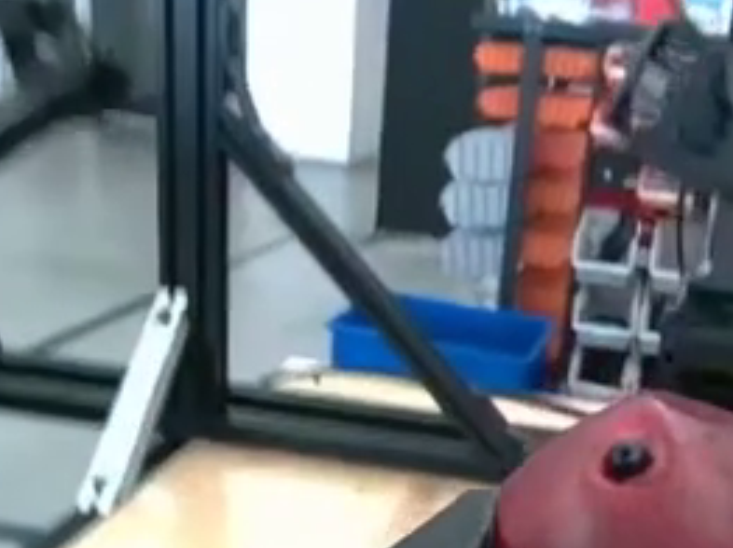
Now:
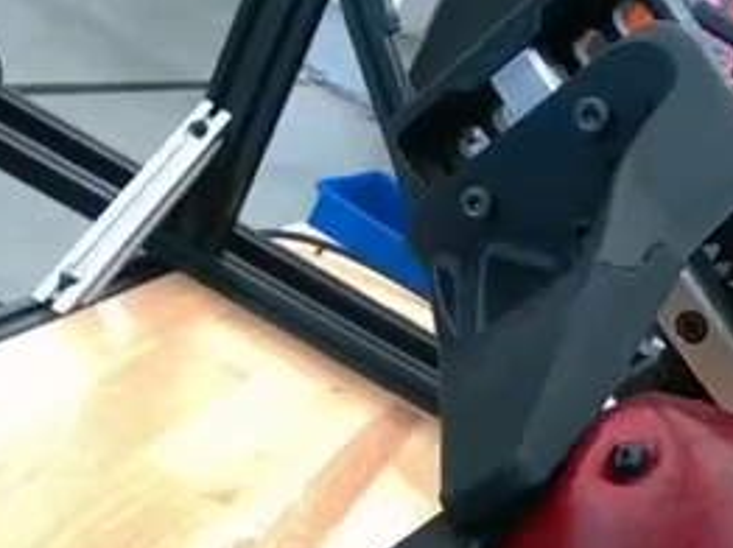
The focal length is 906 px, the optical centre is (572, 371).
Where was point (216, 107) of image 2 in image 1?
[172, 291]
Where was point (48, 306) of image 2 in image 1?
[94, 512]
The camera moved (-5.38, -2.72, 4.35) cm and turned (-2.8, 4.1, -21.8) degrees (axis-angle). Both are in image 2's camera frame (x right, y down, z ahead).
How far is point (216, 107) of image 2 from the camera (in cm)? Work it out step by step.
Same point in image 1: (172, 291)
Lens distortion: small
Without the rotation = (172, 291) rotated by (2.8, -4.1, 21.8) degrees = (159, 82)
Disparity in x = 159 - 216 = -57 px
Pixels from centre = 159 - 572 = -413 px
Depth = (focal length * move right - pixels from centre * move ahead) / disparity = (906 * (-5.38) - (-413) * 4.35) / (-57) = (-4874.28 - (-1796.55)) / (-57) = -3077.73 / (-57) = 54.0 cm
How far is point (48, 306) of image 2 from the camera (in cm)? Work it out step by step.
Same point in image 1: (94, 512)
Lens distortion: small
Without the rotation = (94, 512) rotated by (2.8, -4.1, 21.8) degrees = (-1, 266)
Disparity in x = -1 - 48 = -49 px
Pixels from centre = -1 - 572 = -573 px
Depth = (focal length * move right - pixels from centre * move ahead) / disparity = (906 * (-5.38) - (-573) * 4.35) / (-49) = (-4874.28 - (-2492.55)) / (-49) = -2381.73 / (-49) = 48.6 cm
